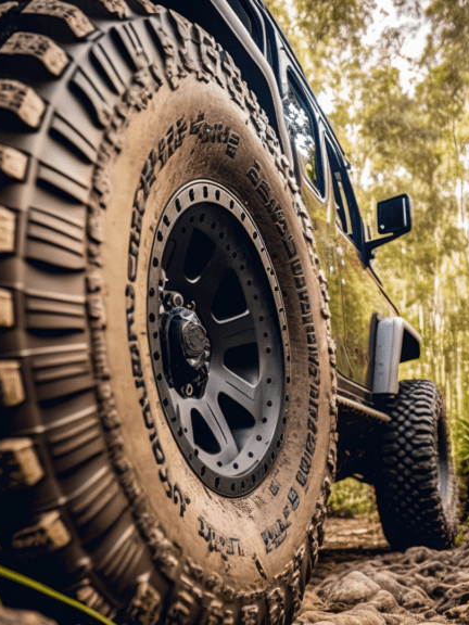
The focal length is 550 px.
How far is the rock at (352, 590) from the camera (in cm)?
194.3
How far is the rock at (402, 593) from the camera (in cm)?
198.6
